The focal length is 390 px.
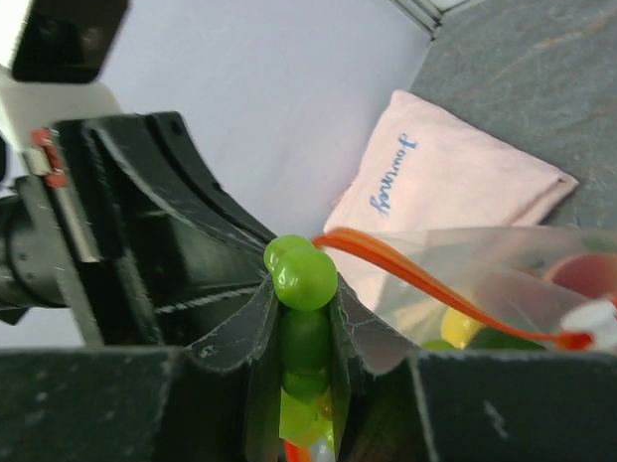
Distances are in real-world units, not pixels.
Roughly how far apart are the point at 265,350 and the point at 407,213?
0.423 meters

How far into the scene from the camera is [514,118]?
43.0 centimetres

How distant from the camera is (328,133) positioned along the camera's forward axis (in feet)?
2.336

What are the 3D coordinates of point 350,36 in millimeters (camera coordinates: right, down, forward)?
(74, -347, 687)

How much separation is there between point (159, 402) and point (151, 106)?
650mm

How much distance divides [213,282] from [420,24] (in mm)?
747

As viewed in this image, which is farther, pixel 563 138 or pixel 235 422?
pixel 563 138

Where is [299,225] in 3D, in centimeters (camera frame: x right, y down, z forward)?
(-1.7, -1.1, 73.0)

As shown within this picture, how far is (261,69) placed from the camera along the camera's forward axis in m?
0.647

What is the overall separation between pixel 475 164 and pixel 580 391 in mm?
415

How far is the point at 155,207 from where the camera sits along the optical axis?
14.9cm

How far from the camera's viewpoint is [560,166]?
13.99 inches

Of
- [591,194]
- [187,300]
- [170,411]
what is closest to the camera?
[170,411]

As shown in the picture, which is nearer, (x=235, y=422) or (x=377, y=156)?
(x=235, y=422)

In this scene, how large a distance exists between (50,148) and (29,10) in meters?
0.045

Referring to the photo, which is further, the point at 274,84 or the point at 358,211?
the point at 274,84

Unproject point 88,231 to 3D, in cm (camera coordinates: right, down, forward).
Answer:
(-7.7, 0.0, 13.6)

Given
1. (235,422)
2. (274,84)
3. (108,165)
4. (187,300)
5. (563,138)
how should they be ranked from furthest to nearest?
(274,84) > (563,138) > (187,300) > (108,165) > (235,422)

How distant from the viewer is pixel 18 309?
18.2 cm

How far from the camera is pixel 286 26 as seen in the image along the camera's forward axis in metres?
0.646

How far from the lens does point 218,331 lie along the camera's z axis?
89 mm

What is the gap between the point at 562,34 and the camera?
421mm

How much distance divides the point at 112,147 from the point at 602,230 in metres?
0.344
